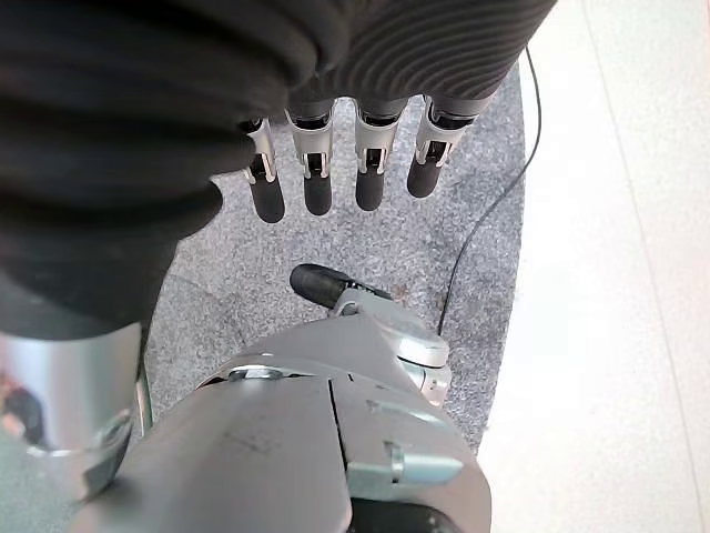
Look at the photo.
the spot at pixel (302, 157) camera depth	0.157 metres
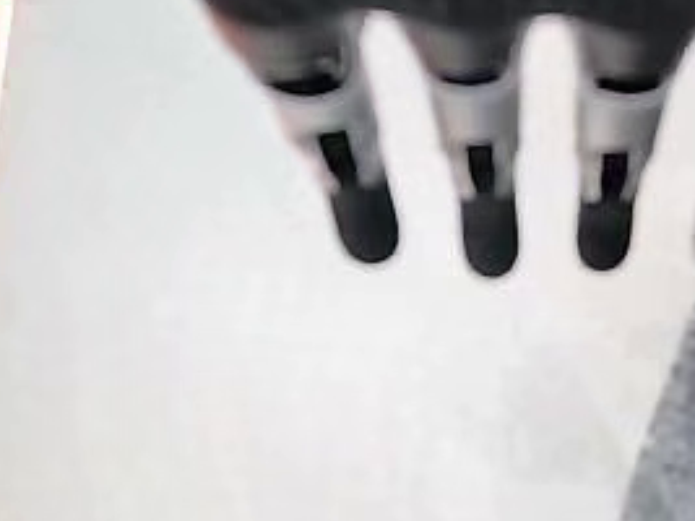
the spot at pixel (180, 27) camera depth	1.067 metres
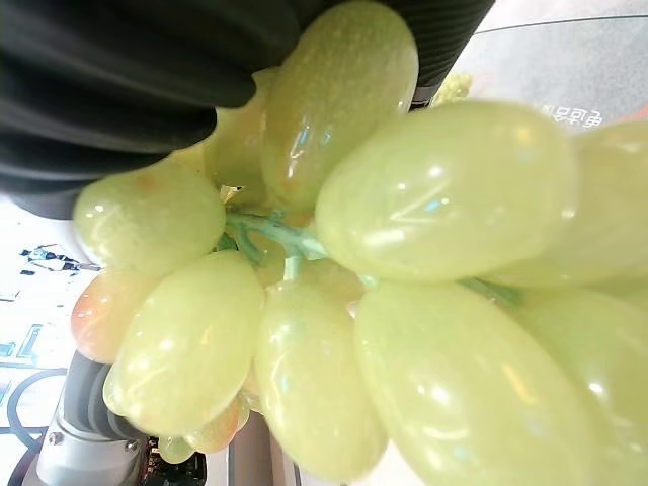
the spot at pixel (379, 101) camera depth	0.060 metres
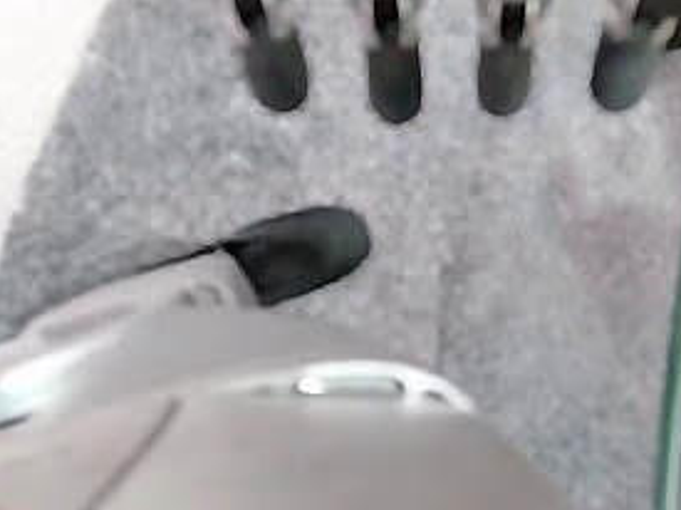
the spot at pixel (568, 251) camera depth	0.677 metres
